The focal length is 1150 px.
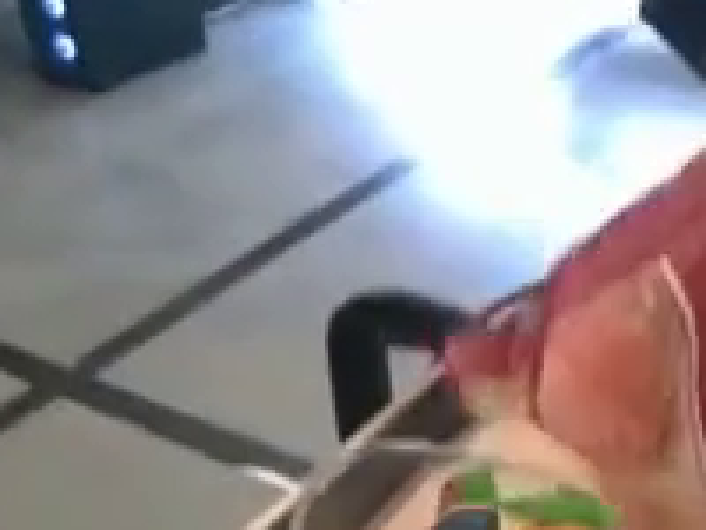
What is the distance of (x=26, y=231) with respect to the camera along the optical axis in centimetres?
282.5

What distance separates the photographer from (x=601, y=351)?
0.20m

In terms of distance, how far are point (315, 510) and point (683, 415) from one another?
1.088 ft

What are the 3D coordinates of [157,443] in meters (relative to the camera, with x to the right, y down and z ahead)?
(-0.321, 0.305, 2.038)

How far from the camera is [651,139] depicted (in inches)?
114.97

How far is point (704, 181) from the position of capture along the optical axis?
20.4cm

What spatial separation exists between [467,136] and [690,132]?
58.6cm

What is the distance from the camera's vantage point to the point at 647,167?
279.6 centimetres

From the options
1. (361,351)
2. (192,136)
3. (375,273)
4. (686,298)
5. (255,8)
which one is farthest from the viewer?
(255,8)

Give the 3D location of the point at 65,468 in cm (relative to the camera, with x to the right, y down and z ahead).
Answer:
(-46.2, 33.9, 201.2)

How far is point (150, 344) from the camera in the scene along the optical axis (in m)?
2.34

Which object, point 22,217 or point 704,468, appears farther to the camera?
point 22,217

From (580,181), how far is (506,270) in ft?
1.47

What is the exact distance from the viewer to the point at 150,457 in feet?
6.59

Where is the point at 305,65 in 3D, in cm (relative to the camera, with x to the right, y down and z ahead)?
(-12.5, -60.3, 366.2)

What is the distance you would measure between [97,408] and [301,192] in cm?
89.9

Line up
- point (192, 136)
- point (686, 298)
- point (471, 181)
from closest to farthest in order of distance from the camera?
1. point (686, 298)
2. point (471, 181)
3. point (192, 136)

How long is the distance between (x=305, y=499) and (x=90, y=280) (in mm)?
2134

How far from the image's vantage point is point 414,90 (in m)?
3.40

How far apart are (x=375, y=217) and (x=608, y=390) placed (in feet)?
8.29

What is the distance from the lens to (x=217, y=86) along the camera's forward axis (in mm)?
3569

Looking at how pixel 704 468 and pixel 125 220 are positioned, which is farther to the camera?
pixel 125 220
